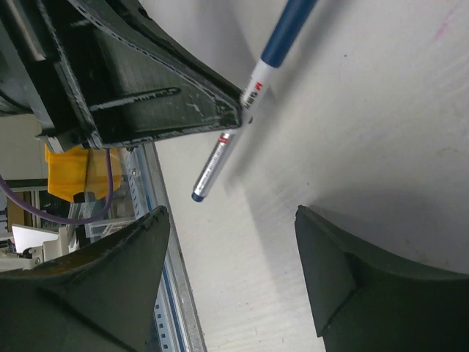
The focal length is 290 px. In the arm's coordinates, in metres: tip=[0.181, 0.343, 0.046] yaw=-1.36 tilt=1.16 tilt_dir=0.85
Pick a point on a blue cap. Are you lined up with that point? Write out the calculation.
Blue cap: at (196, 197)
Spot straight below the gripper: (276, 206)
Gap right in the image: about -0.043 m
Gap up in the image: about 0.003 m
Image right, in the arm's axes = (cos(yaw), sin(yaw)) = (cos(-1.36), sin(-1.36)) = (0.209, -0.978)
Image up, in the arm's axes = (-sin(yaw), cos(yaw)) = (0.978, 0.209)
Move = gap right * image right + gap up * image up = -0.043 * (0.209, -0.978) + 0.003 * (0.978, 0.209) = (-0.006, 0.043) m
New position = tip + move = (0.181, 0.343) + (-0.006, 0.043) = (0.175, 0.386) m
Length of the move = sqrt((-0.006)^2 + 0.043^2) = 0.043 m
Lined up (within 0.02 m)? 0.043 >= 0.02, so no
